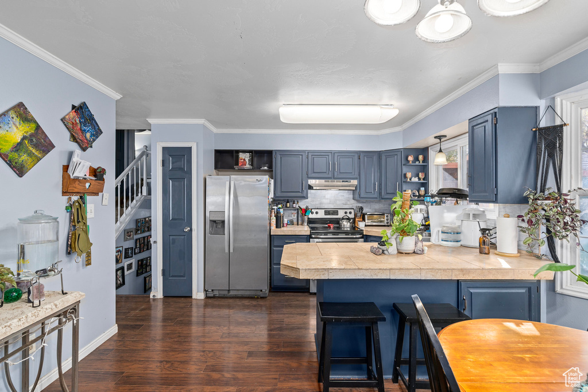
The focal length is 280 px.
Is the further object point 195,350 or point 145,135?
point 145,135

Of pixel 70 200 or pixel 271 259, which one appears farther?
pixel 271 259

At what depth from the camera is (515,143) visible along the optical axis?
2.38 m

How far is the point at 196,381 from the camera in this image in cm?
211

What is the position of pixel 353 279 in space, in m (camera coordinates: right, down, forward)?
(0.44, 0.61, 2.07)

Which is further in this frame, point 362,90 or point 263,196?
point 263,196

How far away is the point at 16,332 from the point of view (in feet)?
4.58

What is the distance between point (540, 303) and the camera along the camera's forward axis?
85.5 inches

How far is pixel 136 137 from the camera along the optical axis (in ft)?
20.6

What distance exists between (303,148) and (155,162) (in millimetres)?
2147

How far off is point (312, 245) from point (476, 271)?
4.38 ft

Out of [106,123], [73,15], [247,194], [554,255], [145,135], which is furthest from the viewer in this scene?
[145,135]

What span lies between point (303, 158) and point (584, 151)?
10.2ft

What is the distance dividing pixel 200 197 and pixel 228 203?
0.42 metres

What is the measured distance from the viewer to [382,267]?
6.30 ft

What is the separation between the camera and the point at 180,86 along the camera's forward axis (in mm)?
2717

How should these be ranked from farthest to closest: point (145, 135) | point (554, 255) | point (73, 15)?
1. point (145, 135)
2. point (554, 255)
3. point (73, 15)

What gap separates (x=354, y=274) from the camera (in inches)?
74.7

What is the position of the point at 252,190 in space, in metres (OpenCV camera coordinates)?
(-0.57, -0.07, 3.88)

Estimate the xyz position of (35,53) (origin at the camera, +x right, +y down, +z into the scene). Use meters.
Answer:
(-1.82, -1.01, 1.98)

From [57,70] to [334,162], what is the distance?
3.39 meters

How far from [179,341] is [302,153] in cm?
297

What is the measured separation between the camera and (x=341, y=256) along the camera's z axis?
7.47 ft
